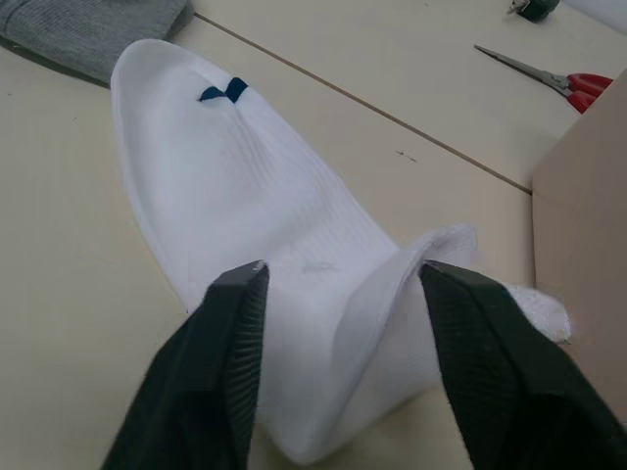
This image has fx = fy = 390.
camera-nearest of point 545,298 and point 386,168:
point 545,298
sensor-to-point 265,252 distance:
125 millimeters
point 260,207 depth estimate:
134 millimeters
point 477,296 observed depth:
73 millimeters
